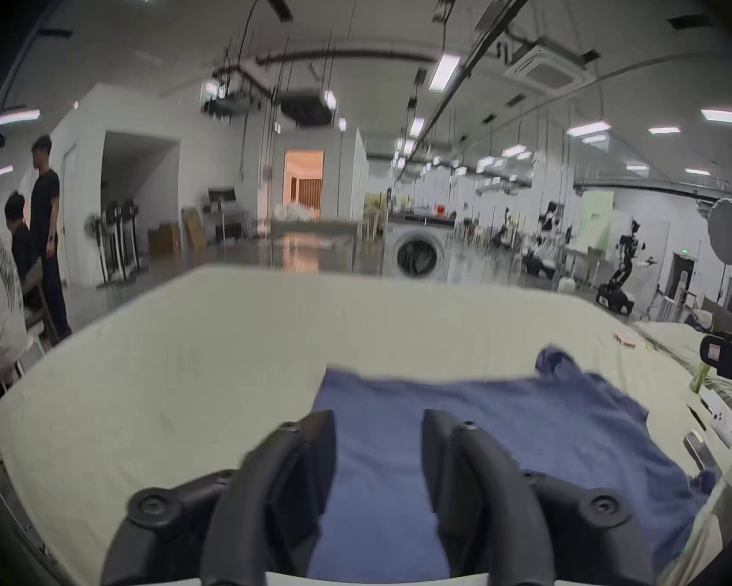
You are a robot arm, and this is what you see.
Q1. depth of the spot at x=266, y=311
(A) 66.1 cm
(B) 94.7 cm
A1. A

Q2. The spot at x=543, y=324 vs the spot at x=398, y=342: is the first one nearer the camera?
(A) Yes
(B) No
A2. B

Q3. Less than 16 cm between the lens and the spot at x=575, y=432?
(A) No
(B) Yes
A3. A

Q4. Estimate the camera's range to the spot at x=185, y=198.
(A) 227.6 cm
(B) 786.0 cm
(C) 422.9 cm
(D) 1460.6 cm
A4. C

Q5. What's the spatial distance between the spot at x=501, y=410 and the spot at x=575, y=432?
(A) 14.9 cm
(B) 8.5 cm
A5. A

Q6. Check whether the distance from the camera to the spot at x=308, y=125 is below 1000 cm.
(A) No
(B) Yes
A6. B

